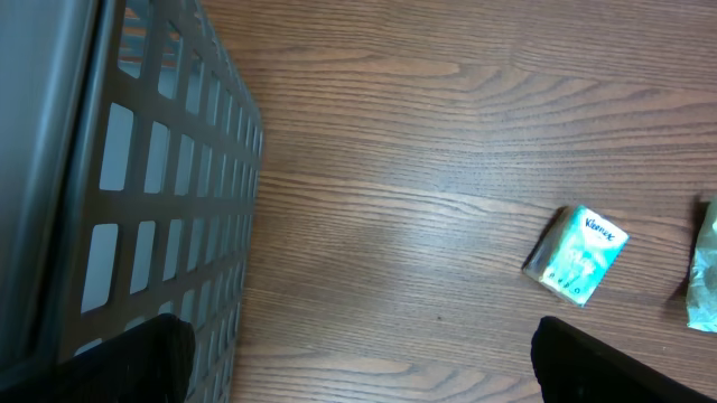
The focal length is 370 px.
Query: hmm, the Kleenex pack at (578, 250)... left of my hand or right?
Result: right
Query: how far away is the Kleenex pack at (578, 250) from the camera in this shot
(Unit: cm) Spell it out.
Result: thirty-one centimetres
